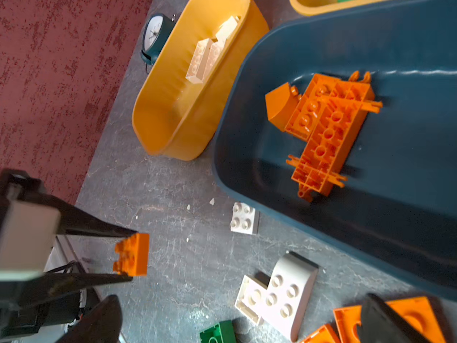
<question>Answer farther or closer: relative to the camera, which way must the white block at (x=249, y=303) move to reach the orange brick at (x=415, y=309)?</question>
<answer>Closer</answer>
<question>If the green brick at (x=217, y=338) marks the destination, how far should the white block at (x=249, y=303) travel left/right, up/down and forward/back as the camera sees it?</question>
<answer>Left by 32 millimetres, down by 34 millimetres, forward by 2 millimetres</answer>
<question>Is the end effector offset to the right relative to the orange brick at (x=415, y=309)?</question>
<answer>No</answer>
